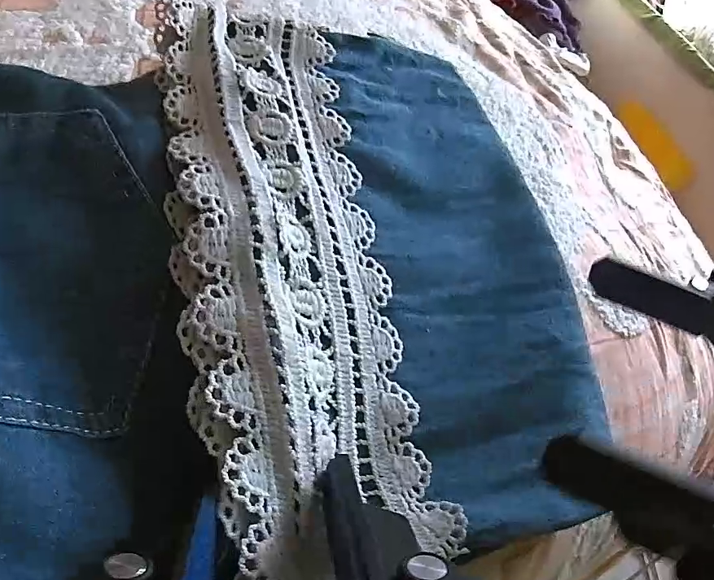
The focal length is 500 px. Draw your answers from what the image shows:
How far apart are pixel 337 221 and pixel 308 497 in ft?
0.274

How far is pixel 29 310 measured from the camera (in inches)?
4.05

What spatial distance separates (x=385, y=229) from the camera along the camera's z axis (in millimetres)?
170

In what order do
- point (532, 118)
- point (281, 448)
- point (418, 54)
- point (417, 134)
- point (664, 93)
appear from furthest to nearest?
point (664, 93)
point (532, 118)
point (418, 54)
point (417, 134)
point (281, 448)

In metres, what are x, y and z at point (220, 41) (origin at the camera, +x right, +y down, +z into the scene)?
(-0.044, -0.089, 0.157)

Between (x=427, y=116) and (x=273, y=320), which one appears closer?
(x=273, y=320)

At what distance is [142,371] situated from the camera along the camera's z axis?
0.113m

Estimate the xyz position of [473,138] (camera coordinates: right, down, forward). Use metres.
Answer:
(0.058, -0.074, 0.234)

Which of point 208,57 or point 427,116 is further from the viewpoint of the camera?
point 427,116

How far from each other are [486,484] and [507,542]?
0.020m

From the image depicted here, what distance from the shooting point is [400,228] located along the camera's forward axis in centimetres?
17.4

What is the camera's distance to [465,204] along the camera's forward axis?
0.668 feet

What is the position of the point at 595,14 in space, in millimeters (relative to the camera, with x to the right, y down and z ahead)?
(923, -1038, 1514)

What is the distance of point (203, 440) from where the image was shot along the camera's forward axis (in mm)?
111

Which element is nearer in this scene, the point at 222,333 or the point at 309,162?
the point at 222,333

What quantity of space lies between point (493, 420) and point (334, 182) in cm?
9.5

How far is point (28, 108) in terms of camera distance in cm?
12.3

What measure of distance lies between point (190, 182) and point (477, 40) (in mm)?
427

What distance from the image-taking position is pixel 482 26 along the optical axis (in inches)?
19.79

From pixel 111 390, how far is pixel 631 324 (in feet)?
0.909

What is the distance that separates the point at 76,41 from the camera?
0.185 m

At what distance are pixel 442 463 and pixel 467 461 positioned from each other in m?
0.011

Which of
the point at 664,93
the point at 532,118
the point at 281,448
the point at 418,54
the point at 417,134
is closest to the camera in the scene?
the point at 281,448
